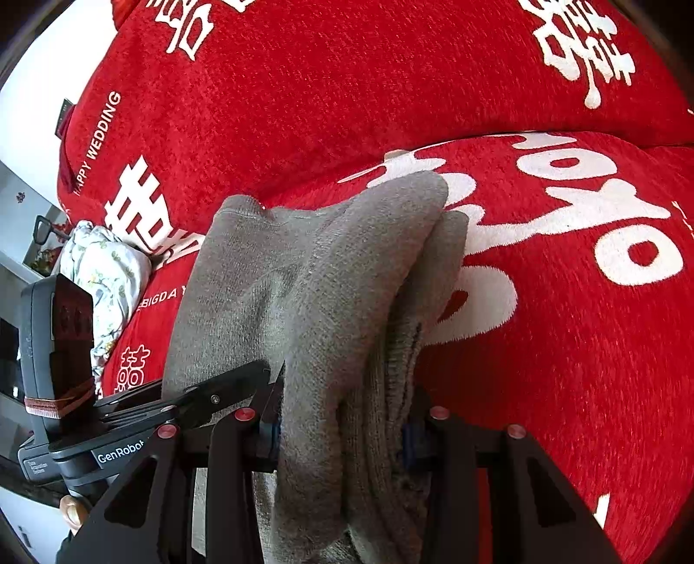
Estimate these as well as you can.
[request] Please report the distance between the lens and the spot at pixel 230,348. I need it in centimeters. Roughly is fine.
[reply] approx. 15cm
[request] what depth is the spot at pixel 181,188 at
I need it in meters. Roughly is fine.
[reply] approx. 0.38m
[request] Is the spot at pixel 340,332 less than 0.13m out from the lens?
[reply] yep
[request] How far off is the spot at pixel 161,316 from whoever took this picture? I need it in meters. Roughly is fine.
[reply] approx. 0.45m
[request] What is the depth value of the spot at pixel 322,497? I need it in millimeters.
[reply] approx. 70mm
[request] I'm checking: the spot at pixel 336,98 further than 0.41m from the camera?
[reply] nope
